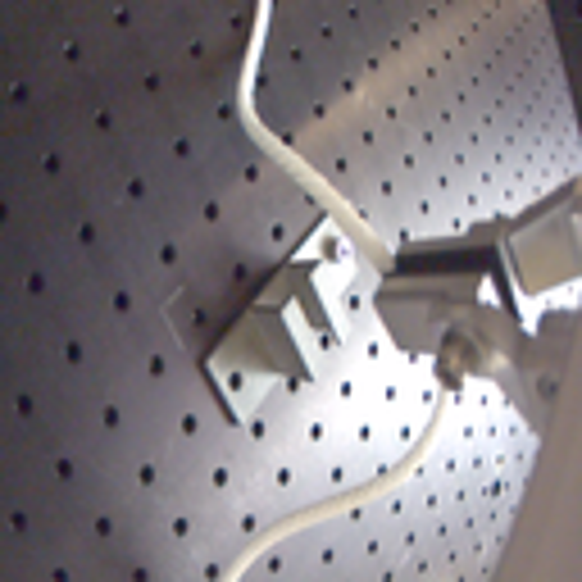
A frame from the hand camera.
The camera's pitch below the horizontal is 54°.
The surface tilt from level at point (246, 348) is 3°.
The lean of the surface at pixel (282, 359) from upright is 1°.
